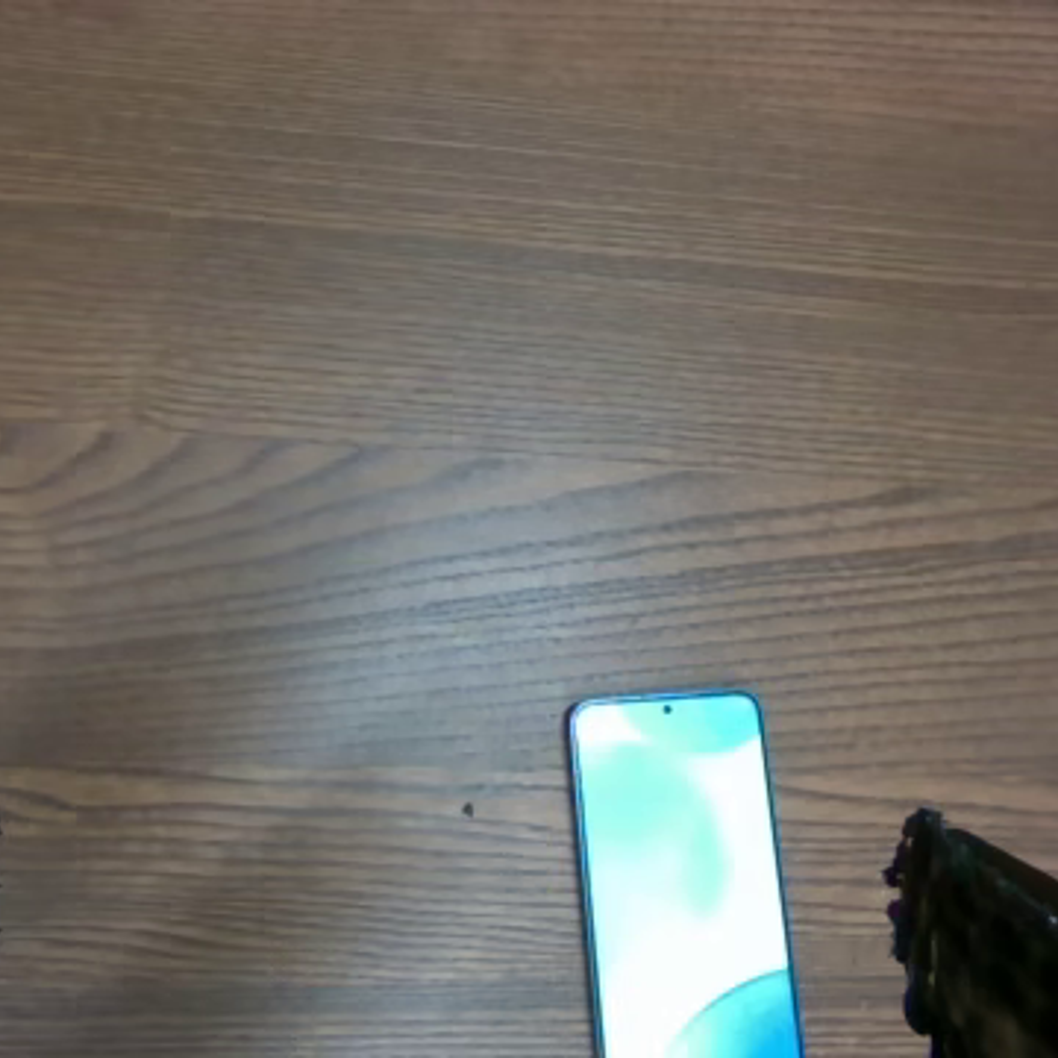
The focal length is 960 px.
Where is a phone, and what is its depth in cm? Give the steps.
Pixel: (677, 836)
Opposite edges: (581, 889), (777, 870)
Apparent size = √((777 − 581)² + (889 − 870)²) = 197 px
Physical size ≈ 7.4 cm
Distance = focal length × physical size ÷ apparent size = 960 × 7.4 ÷ 197 = 36.1 cm
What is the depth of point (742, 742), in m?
0.357
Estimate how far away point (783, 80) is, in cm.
43.3
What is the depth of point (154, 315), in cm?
36.5
